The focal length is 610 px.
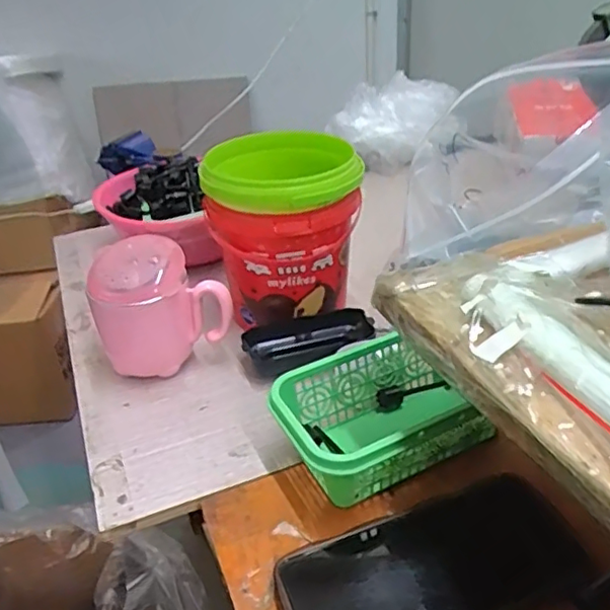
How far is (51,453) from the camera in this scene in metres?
1.515

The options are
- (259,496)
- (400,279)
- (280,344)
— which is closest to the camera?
(400,279)

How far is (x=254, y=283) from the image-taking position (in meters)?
0.523

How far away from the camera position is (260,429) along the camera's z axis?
1.490 feet

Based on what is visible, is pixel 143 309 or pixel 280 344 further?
pixel 280 344

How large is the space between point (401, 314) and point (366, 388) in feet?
0.400

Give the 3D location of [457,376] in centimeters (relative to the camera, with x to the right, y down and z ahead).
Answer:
(7.4, 3.4, 29.6)

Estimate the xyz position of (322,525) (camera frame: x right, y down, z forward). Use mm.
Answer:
(11, 136, 379)

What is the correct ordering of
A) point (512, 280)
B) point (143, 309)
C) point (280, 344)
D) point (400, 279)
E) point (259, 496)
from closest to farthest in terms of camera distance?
1. point (512, 280)
2. point (400, 279)
3. point (259, 496)
4. point (143, 309)
5. point (280, 344)

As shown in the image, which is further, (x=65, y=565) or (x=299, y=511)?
(x=65, y=565)

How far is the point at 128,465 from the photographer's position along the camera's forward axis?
435mm

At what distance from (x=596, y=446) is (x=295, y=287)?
0.313m

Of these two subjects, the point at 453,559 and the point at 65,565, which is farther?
the point at 65,565

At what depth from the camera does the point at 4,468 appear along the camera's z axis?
1.177m

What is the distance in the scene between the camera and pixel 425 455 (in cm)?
39.9

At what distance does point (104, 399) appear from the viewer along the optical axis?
49.9 centimetres

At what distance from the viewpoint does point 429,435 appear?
0.371m

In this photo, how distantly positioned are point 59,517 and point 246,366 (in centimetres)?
36.1

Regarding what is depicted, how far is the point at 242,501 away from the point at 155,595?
0.946ft

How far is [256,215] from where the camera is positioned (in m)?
0.483

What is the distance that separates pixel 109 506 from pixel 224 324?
170 mm

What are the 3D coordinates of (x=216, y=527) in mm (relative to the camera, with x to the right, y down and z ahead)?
(-56, 140, 385)

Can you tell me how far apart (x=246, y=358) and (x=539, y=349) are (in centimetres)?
29.5
